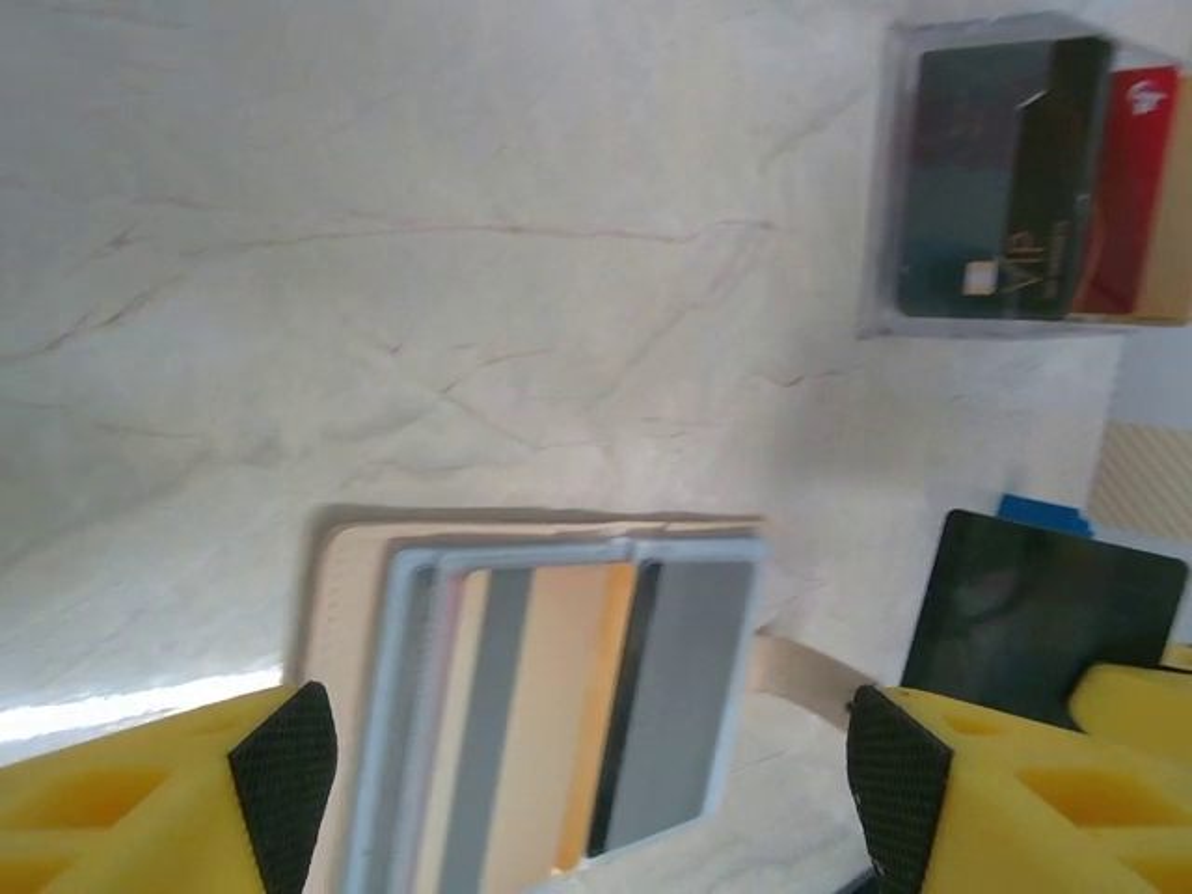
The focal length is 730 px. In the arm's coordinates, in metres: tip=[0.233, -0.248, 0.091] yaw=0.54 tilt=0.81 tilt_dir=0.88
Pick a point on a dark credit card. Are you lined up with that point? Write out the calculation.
Dark credit card: pixel (1043, 617)
Going straight down, the gripper lands at: (325, 574)
Error right in the picture ≈ 0.137 m
Error up in the picture ≈ -0.025 m
Picture right, in the arm's axes = (cos(yaw), sin(yaw)) = (cos(0.54), sin(0.54)) = (0.858, 0.514)
Picture up, in the arm's axes = (-sin(yaw), cos(yaw)) = (-0.514, 0.858)
Move = error right × picture right + error up × picture up = 0.137 × (0.858, 0.514) + (-0.025) × (-0.514, 0.858) = (0.130, 0.049) m
Goal = tip + move = (0.233, -0.248) + (0.130, 0.049) = (0.363, -0.199) m
Length of the move = √(0.130² + 0.049²) = 0.139 m
Lined up (within 0.02 m)? 0.139 ≥ 0.02, so no
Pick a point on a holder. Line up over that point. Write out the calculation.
Holder: pixel (542, 691)
Going straight down, the gripper lands at: (325, 574)
Error right in the picture ≈ 0.050 m
Error up in the picture ≈ -0.044 m
Picture right, in the arm's axes = (cos(yaw), sin(yaw)) = (cos(0.54), sin(0.54)) = (0.858, 0.514)
Picture up, in the arm's axes = (-sin(yaw), cos(yaw)) = (-0.514, 0.858)
Move = error right × picture right + error up × picture up = 0.050 × (0.858, 0.514) + (-0.044) × (-0.514, 0.858) = (0.066, -0.012) m
Goal = tip + move = (0.233, -0.248) + (0.066, -0.012) = (0.299, -0.260) m
Length of the move = √(0.066² + (-0.012)²) = 0.067 m
Lined up to begin with (within 0.02 m)? 0.067 ≥ 0.02, so no
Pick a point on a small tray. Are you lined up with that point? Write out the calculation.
Small tray: pixel (1015, 177)
Going straight down, the gripper lands at: (325, 574)
Error right in the picture ≈ 0.223 m
Error up in the picture ≈ 0.092 m
Picture right, in the arm's axes = (cos(yaw), sin(yaw)) = (cos(0.54), sin(0.54)) = (0.858, 0.514)
Picture up, in the arm's axes = (-sin(yaw), cos(yaw)) = (-0.514, 0.858)
Move = error right × picture right + error up × picture up = 0.223 × (0.858, 0.514) + 0.092 × (-0.514, 0.858) = (0.144, 0.194) m
Goal = tip + move = (0.233, -0.248) + (0.144, 0.194) = (0.377, -0.054) m
Length of the move = √(0.144² + 0.194²) = 0.242 m
Lined up (within 0.02 m)? 0.242 ≥ 0.02, so no
